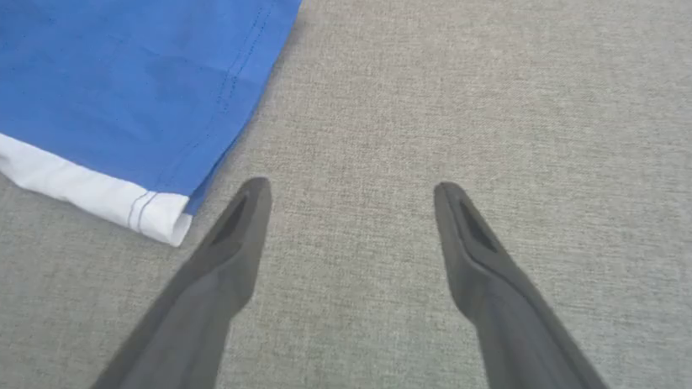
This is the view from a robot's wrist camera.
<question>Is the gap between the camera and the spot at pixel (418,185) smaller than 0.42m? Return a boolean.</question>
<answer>true</answer>
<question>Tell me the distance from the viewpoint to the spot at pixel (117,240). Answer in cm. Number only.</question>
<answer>17.4</answer>
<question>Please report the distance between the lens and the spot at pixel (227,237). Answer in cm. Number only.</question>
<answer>8.7</answer>
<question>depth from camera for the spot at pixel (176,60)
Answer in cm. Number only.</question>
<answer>20.6</answer>
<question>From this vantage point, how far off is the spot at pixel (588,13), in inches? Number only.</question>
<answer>8.7</answer>
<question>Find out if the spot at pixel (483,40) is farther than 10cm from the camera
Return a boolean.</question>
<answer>true</answer>
